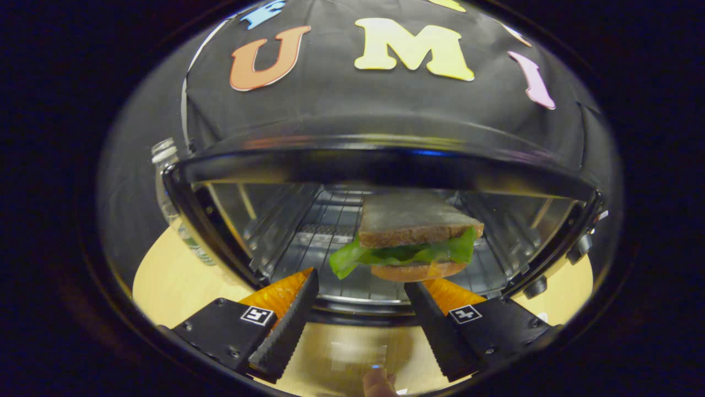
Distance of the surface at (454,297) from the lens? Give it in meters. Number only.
0.084
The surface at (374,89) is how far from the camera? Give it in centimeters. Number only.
36.6
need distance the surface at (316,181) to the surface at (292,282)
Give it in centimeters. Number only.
9.1
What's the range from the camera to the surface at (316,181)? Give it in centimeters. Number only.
8.5
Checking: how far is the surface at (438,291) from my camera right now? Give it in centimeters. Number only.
9.7
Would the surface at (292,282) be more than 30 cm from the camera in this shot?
No.
